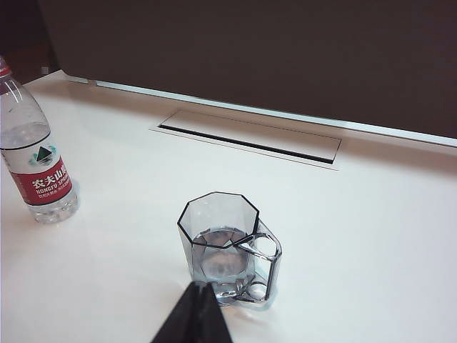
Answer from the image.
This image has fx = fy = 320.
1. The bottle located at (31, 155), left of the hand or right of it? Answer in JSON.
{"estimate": "left"}
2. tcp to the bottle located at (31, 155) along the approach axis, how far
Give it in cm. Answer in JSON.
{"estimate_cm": 28.6}
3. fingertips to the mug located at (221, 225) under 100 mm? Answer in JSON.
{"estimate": false}
